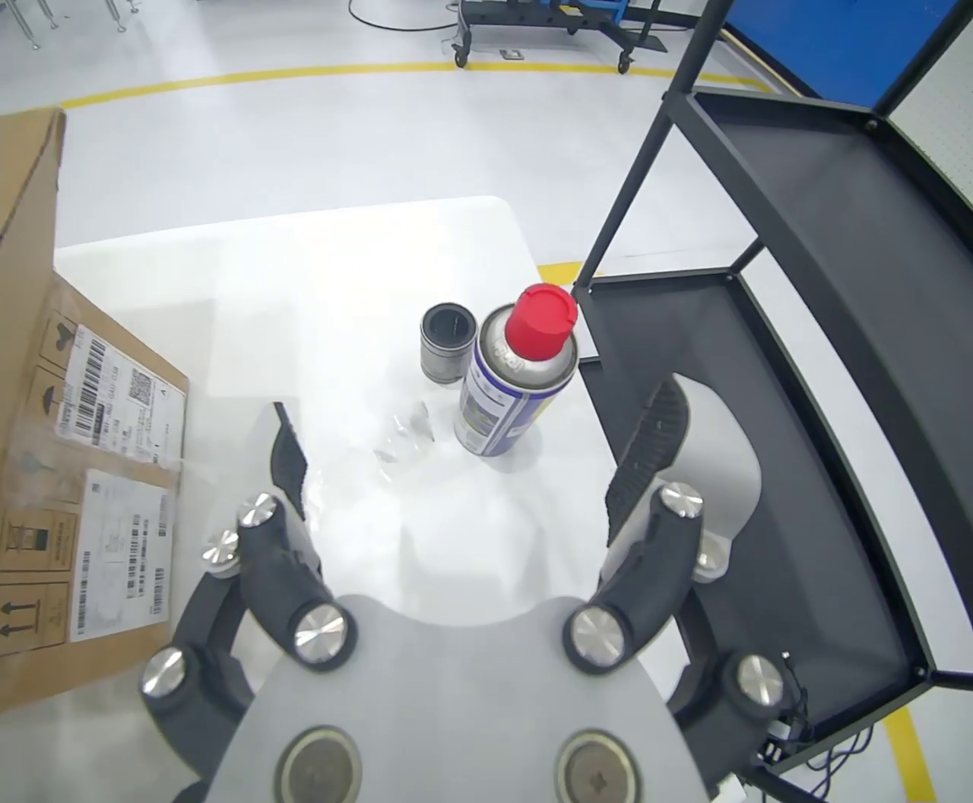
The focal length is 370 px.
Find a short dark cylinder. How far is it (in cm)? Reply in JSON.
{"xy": [448, 343], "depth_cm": 31.5}
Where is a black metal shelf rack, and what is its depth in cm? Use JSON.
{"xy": [844, 294], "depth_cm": 26.7}
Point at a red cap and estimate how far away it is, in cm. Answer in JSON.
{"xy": [541, 322], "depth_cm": 18.2}
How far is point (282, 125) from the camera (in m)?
1.59
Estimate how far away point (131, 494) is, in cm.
24.8
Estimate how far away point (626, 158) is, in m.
1.68
